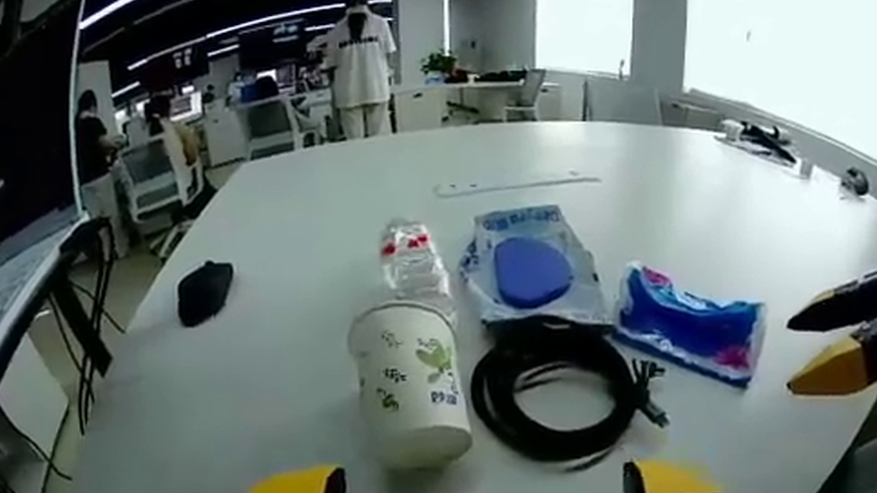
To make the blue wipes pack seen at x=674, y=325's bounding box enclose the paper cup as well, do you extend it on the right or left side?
left
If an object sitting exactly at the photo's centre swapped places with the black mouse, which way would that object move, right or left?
left
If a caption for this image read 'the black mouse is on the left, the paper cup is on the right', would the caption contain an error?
no
